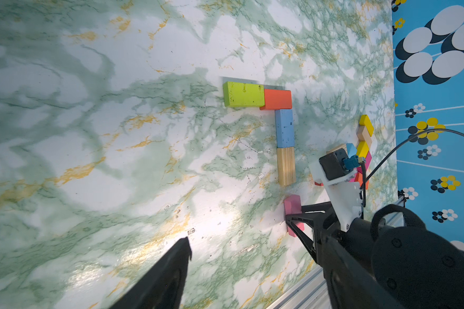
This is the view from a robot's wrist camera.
The TCP, moving up or down in the tool frame to center on the orange block at (278, 97), needs to go three centimetres up.
Lining up the fingers on the blue block at (283, 115) means moving them five centimetres right and zero centimetres up.
The distance from the camera to the pink block at (292, 201) is thirty centimetres.
For the fingertips to be even with the blue block at (283, 115), the arm must advance twenty-two centimetres.
I need to move sideways to line up with the wood block at (287, 176), and the move is six centimetres right.
Taken left-right from the claw, the pink block at (292, 201) is located seven centimetres right.
